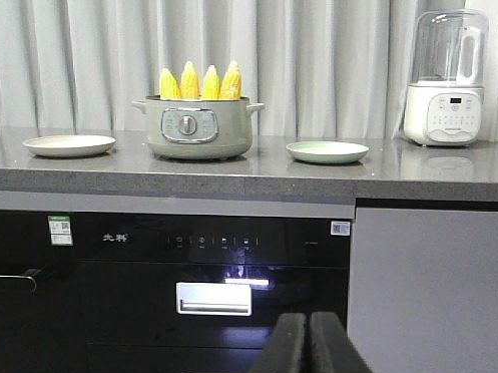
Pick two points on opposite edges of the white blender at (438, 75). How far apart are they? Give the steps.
Actual span ≈ 21.1 cm
Opposite edges: (412, 74), (482, 79)
Apparent span = √((482 - 412)² + (79 - 74)²) = 70 px
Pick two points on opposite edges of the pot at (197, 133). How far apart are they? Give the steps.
Actual span ≈ 12.3 cm
Opposite edges: (197, 159), (198, 101)
Apparent span = √((198 - 197)² + (159 - 101)²) = 58 px
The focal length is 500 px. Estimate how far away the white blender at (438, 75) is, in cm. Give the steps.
Depth = focal length × actual span / apparent span = 500 × 21.1 / 70 = 150.7 cm
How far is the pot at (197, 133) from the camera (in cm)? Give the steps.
Depth = focal length × actual span / apparent span = 500 × 12.3 / 58 = 106.0 cm
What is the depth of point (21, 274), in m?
1.068
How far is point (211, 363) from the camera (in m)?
1.134
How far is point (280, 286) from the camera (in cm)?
112.6
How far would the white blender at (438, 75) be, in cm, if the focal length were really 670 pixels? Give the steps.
Depth = focal length × actual span / apparent span = 670 × 21.1 / 70 = 202.0 cm
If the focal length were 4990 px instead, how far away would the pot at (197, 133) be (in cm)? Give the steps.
Depth = focal length × actual span / apparent span = 4990 × 12.3 / 58 = 1058.2 cm
